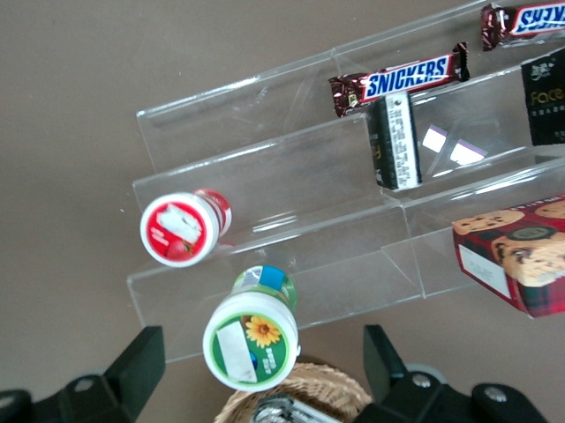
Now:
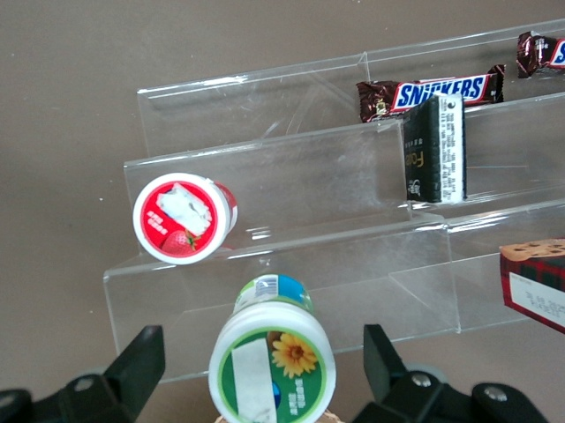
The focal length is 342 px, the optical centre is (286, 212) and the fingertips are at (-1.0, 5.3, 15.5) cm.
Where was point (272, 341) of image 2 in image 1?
[244, 322]
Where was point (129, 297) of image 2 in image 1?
[151, 293]
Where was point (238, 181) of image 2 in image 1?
[229, 185]
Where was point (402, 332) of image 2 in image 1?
[374, 302]
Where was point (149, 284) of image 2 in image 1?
[165, 282]
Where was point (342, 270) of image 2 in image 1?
[316, 256]
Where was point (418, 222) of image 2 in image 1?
[381, 208]
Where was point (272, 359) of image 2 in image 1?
[246, 336]
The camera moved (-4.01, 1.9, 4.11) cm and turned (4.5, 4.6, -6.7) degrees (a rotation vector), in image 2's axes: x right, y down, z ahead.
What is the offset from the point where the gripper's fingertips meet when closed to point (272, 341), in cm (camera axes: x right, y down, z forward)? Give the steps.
Same point in image 1: (244, 322)
Lens distortion: small
Without the rotation = (244, 322) rotated by (-4.5, -4.6, 6.7) degrees = (199, 347)
Shift in x = 199 − 272 = -73 px
Pixels from centre = 199 − 286 = -87 px
Depth = (focal length × move right − pixels from centre × move ahead) / shift = (342 × (-4.01) − (-87) × 4.11) / (-73) = (-1371.42 − (-357.57)) / (-73) = -1013.85 / (-73) = 13.9 cm
Right of the camera = (x − centre x) × depth / focal length = (272 − 286) × 13.9 / 342 = -0.6 cm
Down from the camera = (y − centre y) × depth / focal length = (341 − 212) × 13.9 / 342 = 5.2 cm
From the fingertips = (right, down, depth) − fingertips = (-0.6, 5.2, 13.9) − (-1.0, 5.3, 15.5) = (0.4, -0.1, -1.6) cm
Between the fingers? yes
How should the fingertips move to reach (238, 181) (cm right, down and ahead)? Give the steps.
Same point in image 1: (229, 185)
Lens distortion: small
Without the rotation = (229, 185) rotated by (-4.5, -4.6, 6.7) degrees = (203, 203)
Shift in x = 203 − 238 = -35 px
Pixels from centre = 203 − 286 = -83 px
Depth = (focal length × move right − pixels from centre × move ahead) / shift = (342 × (-4.01) − (-83) × 4.11) / (-35) = (-1371.42 − (-341.13)) / (-35) = -1030.29 / (-35) = 29.4 cm
Right of the camera = (x − centre x) × depth / focal length = (238 − 286) × 29.4 / 342 = -4.1 cm
Down from the camera = (y − centre y) × depth / focal length = (181 − 212) × 29.4 / 342 = -2.7 cm
From the fingertips = (right, down, depth) − fingertips = (-4.1, -2.7, 29.4) − (-1.0, 5.3, 15.5) = (-3.1, -8.0, 13.9) cm
Between the fingers? no
